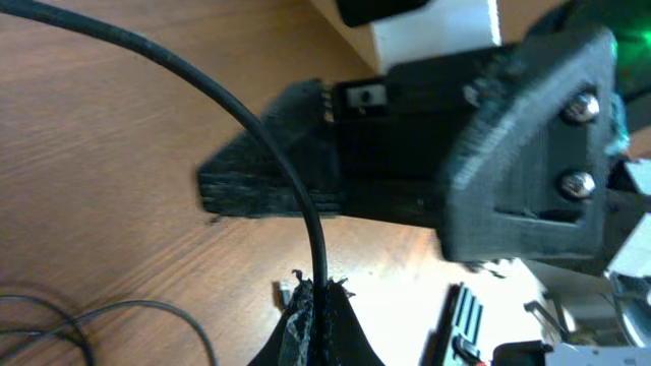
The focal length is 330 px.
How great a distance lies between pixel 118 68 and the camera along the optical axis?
0.420 m

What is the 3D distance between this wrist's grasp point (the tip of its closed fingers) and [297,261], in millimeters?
339

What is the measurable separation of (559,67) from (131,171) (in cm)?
39.3

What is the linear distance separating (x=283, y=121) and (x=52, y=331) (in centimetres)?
28.0

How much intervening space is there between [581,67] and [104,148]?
413 millimetres

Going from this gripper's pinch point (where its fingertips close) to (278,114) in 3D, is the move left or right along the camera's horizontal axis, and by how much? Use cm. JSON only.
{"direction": "left", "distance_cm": 1.8}

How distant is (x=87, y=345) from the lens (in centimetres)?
27.1

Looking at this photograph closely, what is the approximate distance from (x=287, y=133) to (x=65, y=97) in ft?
1.184

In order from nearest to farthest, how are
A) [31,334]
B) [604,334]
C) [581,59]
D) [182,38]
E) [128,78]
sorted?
[581,59], [31,334], [128,78], [182,38], [604,334]

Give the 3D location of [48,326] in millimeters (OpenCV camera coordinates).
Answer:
(-223, 115, 263)

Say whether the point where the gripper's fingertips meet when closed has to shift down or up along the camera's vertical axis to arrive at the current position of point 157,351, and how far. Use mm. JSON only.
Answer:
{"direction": "down", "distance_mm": 118}

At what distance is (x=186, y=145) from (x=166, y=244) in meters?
0.135

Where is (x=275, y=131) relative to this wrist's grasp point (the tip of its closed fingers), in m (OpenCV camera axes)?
(-0.020, -0.055, 0.037)

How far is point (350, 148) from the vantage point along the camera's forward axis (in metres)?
0.159

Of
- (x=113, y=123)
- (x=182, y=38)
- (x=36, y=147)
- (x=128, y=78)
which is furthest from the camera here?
(x=182, y=38)

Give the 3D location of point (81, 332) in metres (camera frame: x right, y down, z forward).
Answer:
(-0.204, 0.125, 0.272)

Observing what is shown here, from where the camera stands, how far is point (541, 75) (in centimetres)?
7.6

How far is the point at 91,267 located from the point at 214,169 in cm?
27.0

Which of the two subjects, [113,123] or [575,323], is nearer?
[113,123]

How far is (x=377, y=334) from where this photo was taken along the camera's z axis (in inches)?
17.27

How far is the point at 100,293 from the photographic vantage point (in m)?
0.292

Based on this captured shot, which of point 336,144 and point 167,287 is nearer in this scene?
point 336,144

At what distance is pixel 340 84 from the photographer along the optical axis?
165 mm

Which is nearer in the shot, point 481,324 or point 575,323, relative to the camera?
point 481,324

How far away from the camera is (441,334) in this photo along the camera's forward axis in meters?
0.505

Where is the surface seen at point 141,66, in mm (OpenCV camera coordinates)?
(-249, -158, 442)

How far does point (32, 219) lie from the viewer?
0.957ft
